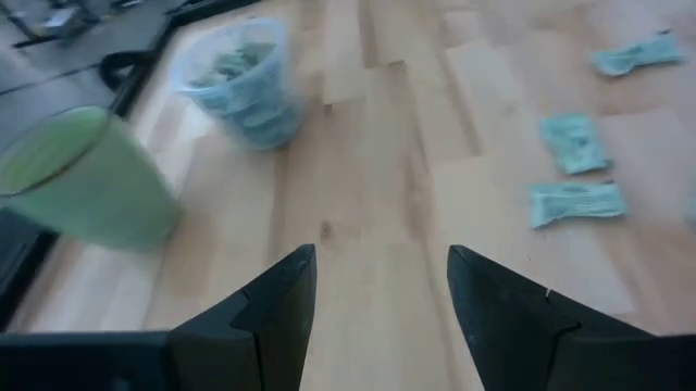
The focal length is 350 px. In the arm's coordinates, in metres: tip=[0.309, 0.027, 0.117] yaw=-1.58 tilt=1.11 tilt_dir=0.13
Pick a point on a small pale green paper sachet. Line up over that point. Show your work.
Small pale green paper sachet: pixel (571, 199)
Where the gripper would land: (425, 371)
Gap right in the image ≈ 0.106 m
Gap up in the image ≈ 0.091 m
Image right, in the arm's axes = (cos(yaw), sin(yaw)) = (cos(-1.58), sin(-1.58)) = (-0.009, -1.000)
Image up, in the arm's axes = (-sin(yaw), cos(yaw)) = (1.000, -0.009)
Move = gap right × image right + gap up × image up = 0.106 × (-0.009, -1.000) + 0.091 × (1.000, -0.009) = (0.090, -0.107) m
Goal = tip + move = (0.309, 0.027) + (0.090, -0.107) = (0.399, -0.080) m
Distance to move = √(0.090² + (-0.107)²) = 0.140 m
Lined up already (within 0.02 m)? 0.140 ≥ 0.02, so no
